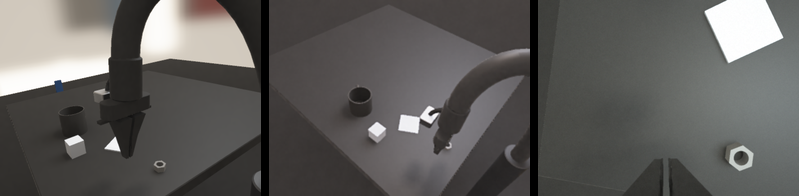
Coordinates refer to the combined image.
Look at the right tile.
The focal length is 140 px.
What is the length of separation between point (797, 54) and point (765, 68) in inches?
1.58

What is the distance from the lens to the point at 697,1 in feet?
0.589

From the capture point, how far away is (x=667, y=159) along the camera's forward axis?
18.2cm

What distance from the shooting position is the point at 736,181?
177 millimetres

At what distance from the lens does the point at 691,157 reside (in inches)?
7.09

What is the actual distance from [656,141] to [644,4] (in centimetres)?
17.7

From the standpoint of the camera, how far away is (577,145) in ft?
0.618

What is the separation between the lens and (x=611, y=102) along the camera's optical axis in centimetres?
18.6

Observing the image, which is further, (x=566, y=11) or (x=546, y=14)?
(x=546, y=14)

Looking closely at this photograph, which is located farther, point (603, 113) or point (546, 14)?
point (546, 14)

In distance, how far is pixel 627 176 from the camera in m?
0.185

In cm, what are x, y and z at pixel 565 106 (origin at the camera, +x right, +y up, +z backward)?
(-13.6, -1.1, -18.9)

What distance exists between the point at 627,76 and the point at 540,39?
1.326 metres

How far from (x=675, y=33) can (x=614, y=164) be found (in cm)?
18.5

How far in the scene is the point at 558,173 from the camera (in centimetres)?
19.0

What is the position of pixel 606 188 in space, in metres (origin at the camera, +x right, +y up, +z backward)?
(-0.451, -0.659, -1.039)
